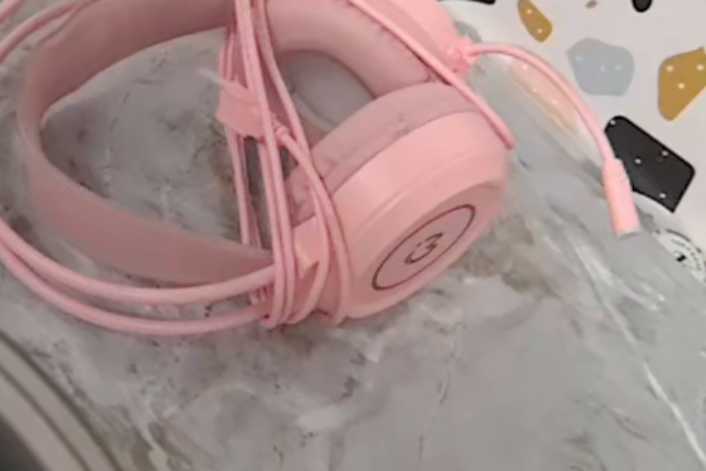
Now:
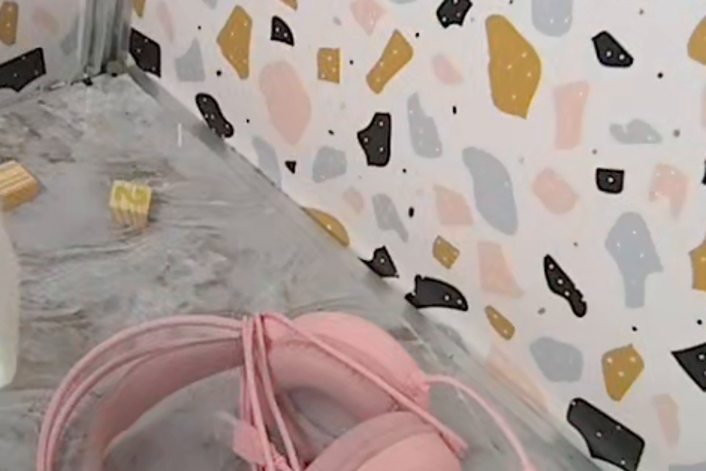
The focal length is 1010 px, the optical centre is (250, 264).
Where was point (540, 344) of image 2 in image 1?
[582, 48]
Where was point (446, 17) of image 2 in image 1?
out of view
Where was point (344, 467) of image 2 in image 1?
[366, 146]
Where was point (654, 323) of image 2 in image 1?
out of view
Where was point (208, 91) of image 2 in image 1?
out of view
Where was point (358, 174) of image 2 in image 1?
out of view
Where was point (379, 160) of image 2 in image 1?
out of view
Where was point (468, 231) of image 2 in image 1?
out of view
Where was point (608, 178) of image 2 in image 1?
out of view
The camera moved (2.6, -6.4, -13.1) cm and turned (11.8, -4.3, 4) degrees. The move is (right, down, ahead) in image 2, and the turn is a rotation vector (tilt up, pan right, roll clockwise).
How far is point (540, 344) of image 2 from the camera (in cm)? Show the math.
Match in image 1: (582, 48)
Lens distortion: small, but non-square pixels can throw off triangulation
Depth by eye ≈ 70.4 cm
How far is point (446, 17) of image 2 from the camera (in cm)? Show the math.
Match in image 1: out of view, so can't triangulate
Depth by eye ≈ 66.9 cm
